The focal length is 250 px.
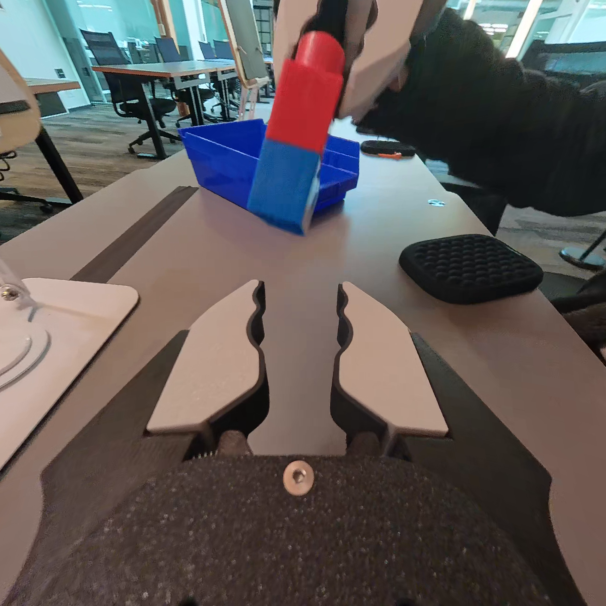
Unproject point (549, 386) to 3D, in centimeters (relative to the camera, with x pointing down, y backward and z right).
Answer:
(7.9, -24.0, 23.3)

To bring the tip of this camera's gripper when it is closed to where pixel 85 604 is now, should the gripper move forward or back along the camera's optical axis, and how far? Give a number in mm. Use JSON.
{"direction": "back", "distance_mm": 108}

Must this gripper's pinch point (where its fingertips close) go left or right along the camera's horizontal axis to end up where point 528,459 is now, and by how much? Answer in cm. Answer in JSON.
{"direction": "right", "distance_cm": 16.2}

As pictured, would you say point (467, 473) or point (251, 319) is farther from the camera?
point (251, 319)

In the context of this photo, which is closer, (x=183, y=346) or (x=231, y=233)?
(x=183, y=346)

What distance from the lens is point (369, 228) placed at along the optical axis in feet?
1.47

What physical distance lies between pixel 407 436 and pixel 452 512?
1.7 centimetres

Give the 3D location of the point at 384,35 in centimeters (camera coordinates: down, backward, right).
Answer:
(-14.8, -14.0, 4.5)

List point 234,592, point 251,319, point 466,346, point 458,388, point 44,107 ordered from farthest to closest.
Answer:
point 44,107
point 466,346
point 251,319
point 458,388
point 234,592

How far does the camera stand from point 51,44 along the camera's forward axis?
13.385ft

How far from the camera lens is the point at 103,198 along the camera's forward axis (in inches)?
19.26

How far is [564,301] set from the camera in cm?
32.4

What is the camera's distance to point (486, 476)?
0.05m

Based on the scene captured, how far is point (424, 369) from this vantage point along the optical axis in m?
0.08

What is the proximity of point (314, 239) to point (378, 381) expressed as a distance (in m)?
0.36

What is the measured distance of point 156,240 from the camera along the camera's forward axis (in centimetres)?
39.4

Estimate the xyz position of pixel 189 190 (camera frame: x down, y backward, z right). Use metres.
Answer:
(-0.236, -0.534, -0.238)

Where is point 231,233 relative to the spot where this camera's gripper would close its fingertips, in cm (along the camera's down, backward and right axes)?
(-10.5, -27.4, -11.6)

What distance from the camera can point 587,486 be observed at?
0.18 meters

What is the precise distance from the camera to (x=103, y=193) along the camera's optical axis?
1.651 ft

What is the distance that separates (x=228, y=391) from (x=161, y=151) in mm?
3597

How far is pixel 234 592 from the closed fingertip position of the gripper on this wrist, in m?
0.12

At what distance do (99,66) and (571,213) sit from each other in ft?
12.15

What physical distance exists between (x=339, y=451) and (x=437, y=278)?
0.791 ft

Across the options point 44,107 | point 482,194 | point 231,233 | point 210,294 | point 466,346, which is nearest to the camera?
point 466,346

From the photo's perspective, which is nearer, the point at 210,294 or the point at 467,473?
the point at 467,473

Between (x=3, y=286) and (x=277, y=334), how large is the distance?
28.4cm
